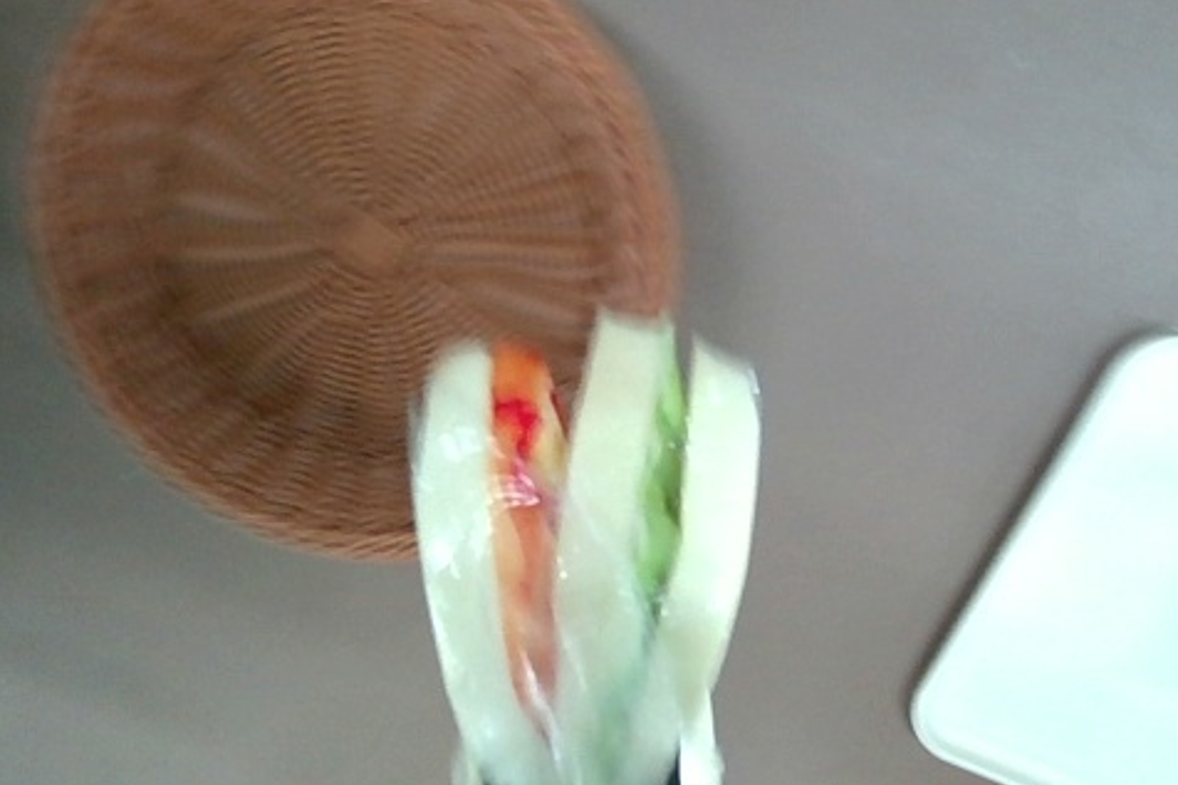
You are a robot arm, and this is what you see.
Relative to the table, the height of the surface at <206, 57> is 0.8 inches.
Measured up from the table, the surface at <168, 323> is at 0.8 inches.
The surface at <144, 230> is 0.8 inches above the table.
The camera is 18.4 inches above the table.
